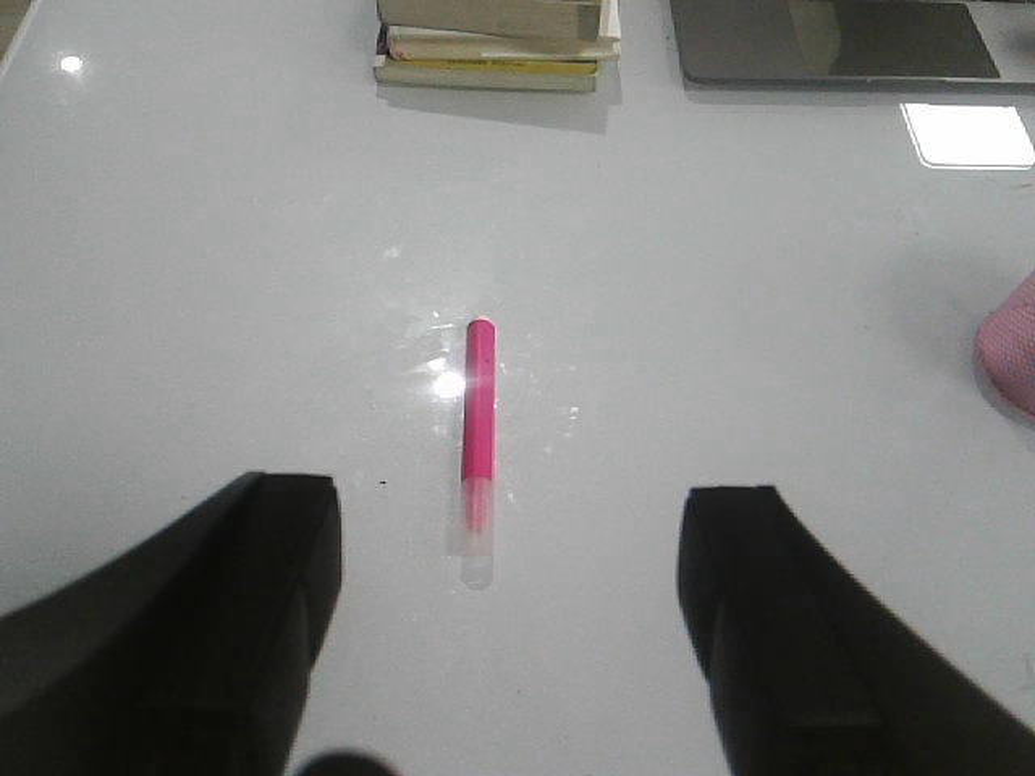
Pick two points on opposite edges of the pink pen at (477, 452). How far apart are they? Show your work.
True span ≈ 14.3 cm
Opposite edges: (477, 319), (477, 587)
Span in pixels = 587 - 319 = 268 px
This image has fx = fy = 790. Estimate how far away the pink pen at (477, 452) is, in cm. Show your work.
Distance = focal length × true span / span in pixels = 790 × 14.3 / 268 = 42.2 cm
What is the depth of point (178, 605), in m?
0.083
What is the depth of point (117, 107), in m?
0.533
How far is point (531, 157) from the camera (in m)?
0.518
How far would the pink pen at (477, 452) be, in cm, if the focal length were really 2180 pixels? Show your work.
Distance = focal length × true span / span in pixels = 2180 × 14.3 / 268 = 116.3 cm
